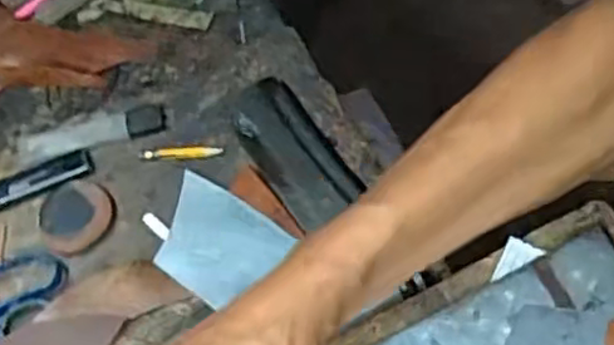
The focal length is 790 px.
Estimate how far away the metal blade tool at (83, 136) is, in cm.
61.2
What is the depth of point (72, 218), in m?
0.574
